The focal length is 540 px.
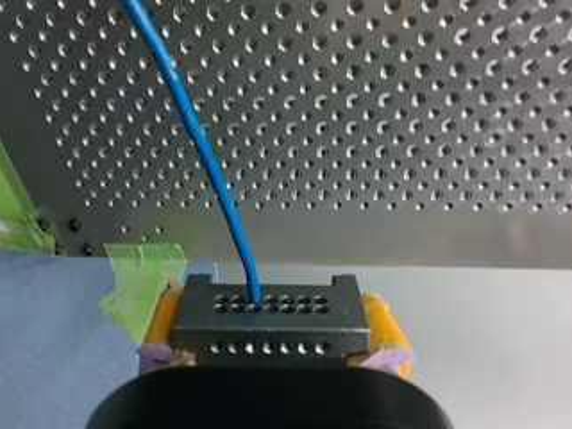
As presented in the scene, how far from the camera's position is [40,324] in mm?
595

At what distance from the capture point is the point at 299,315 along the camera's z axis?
0.115 metres

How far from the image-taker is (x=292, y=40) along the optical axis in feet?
1.054

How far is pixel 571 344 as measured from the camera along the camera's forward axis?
1.734ft

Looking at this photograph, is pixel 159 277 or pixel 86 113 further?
pixel 159 277

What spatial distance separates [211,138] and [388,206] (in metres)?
0.140

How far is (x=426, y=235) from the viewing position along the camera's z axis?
42.2 cm

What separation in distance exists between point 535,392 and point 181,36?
54.5 cm

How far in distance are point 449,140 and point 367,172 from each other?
2.29 inches

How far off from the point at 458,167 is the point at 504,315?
0.656 ft

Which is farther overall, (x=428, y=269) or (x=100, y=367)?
(x=100, y=367)

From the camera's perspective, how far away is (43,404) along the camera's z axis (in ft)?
2.114

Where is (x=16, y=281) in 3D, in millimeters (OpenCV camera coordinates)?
(-289, 72, 568)

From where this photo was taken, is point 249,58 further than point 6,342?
No

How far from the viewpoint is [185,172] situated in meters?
0.400

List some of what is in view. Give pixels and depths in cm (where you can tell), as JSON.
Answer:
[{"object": "blue cable", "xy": [201, 142]}, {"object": "worktop", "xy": [419, 115], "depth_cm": 34.8}]

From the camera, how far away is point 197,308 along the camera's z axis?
11.6 centimetres

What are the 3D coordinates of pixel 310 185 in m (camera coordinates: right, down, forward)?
(0.018, -0.022, 0.402)
